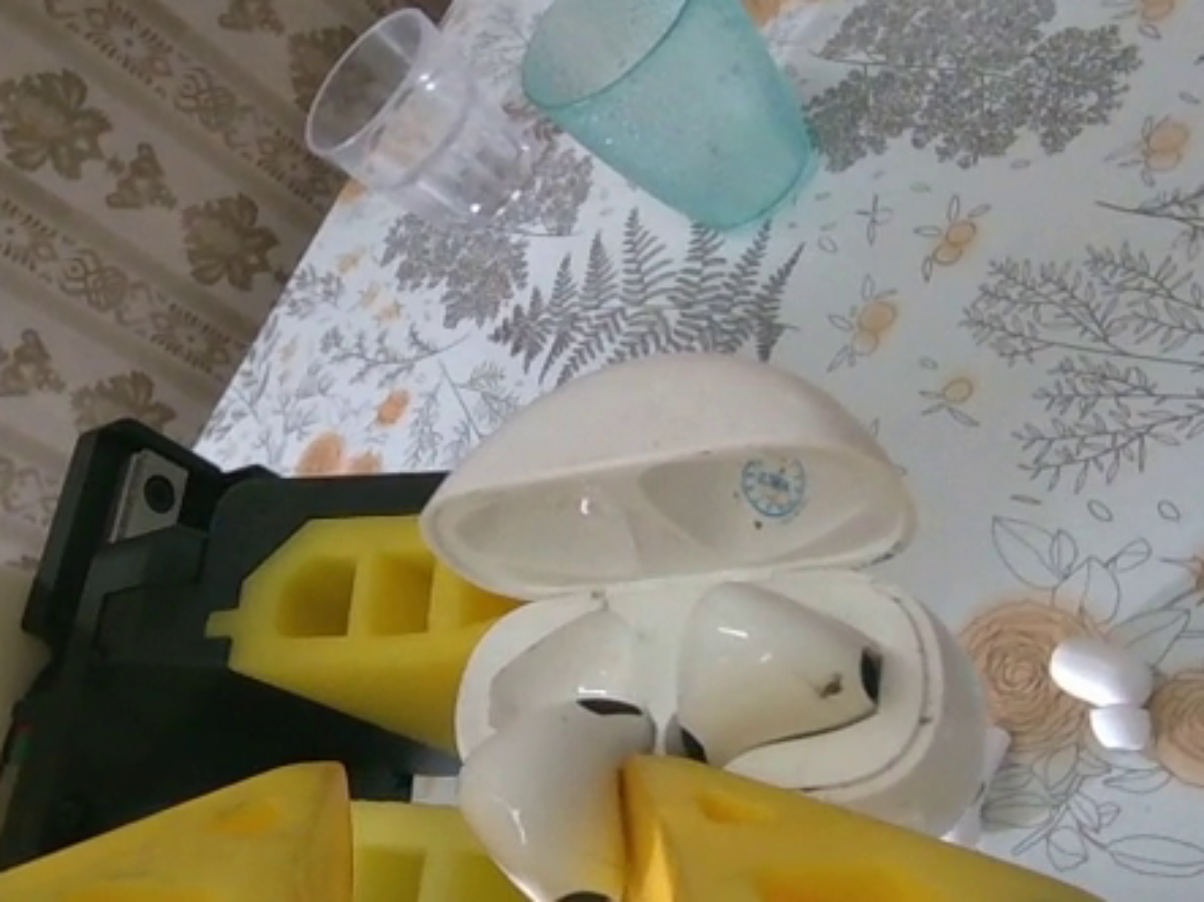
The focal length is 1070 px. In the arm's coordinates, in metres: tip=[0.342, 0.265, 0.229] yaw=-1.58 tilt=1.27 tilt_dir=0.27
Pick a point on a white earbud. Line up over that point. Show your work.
White earbud: pixel (539, 789)
Spot straight below the gripper: (486, 810)
Offset right in the picture: about 0.009 m
Offset up in the picture: about -0.002 m
Picture right, in the arm's axes = (cos(yaw), sin(yaw)) = (cos(-1.58), sin(-1.58)) = (-0.009, -1.000)
Picture up, in the arm's axes = (-sin(yaw), cos(yaw)) = (1.000, -0.009)
Move = offset right * picture right + offset up * picture up = 0.009 * (-0.009, -1.000) + (-0.002) * (1.000, -0.009) = (-0.002, -0.009) m
Target = tip + move = (0.342, 0.265) + (-0.002, -0.009) = (0.340, 0.256) m
Length of the move = sqrt((-0.002)^2 + (-0.009)^2) = 0.009 m
Already lined up (within 0.02 m)? 0.009 < 0.02, so yes
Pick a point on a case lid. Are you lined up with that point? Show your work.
Case lid: pixel (678, 463)
Spot straight below the gripper: (486, 810)
Offset right in the picture: about 0.028 m
Offset up in the picture: about 0.021 m
Picture right, in the arm's axes = (cos(yaw), sin(yaw)) = (cos(-1.58), sin(-1.58)) = (-0.009, -1.000)
Picture up, in the arm's axes = (-sin(yaw), cos(yaw)) = (1.000, -0.009)
Move = offset right * picture right + offset up * picture up = 0.028 * (-0.009, -1.000) + 0.021 * (1.000, -0.009) = (0.021, -0.028) m
Target = tip + move = (0.342, 0.265) + (0.021, -0.028) = (0.363, 0.237) m
Length of the move = sqrt(0.021^2 + (-0.028)^2) = 0.035 m
Lined up (within 0.02 m)? 0.035 >= 0.02, so no
